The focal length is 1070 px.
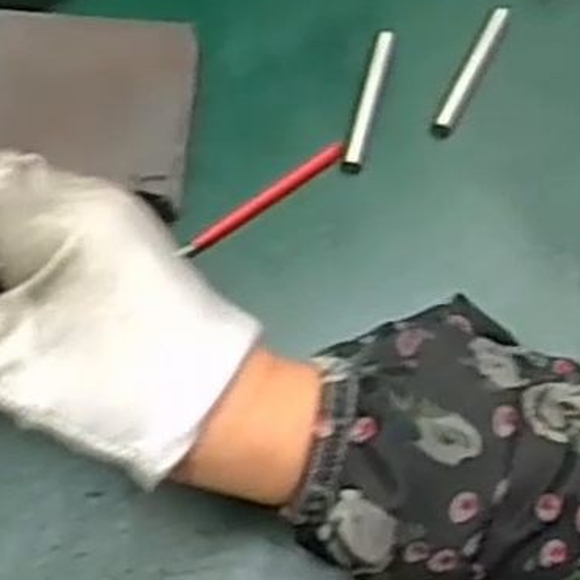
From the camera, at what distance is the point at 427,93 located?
1.317 ft

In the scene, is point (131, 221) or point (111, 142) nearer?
point (131, 221)

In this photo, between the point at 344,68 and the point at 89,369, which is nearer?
the point at 89,369

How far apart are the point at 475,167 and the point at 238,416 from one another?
0.151m

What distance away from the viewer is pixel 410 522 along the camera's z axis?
0.285 meters

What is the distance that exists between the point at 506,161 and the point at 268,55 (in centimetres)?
10.1

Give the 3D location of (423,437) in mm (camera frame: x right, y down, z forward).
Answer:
(35, 39, 284)

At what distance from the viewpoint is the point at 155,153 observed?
0.373 metres

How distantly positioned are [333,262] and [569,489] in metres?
0.130

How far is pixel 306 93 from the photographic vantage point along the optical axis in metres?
0.405

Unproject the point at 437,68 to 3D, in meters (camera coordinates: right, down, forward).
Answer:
(0.056, -0.085, 0.404)

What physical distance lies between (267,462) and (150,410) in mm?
34

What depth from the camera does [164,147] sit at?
0.377m

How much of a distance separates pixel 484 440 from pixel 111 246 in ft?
0.363

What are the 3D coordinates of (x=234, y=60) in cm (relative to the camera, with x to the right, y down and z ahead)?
(-2.1, -8.9, 41.1)

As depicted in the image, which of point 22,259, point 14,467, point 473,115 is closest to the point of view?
point 22,259

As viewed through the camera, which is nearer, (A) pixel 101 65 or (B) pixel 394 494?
(B) pixel 394 494

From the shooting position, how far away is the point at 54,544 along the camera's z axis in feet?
1.167

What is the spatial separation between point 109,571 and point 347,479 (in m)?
0.103

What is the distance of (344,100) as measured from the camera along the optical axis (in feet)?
1.323

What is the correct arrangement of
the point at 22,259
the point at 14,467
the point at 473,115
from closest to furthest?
the point at 22,259
the point at 14,467
the point at 473,115

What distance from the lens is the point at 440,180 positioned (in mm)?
393

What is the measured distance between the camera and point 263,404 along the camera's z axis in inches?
11.53
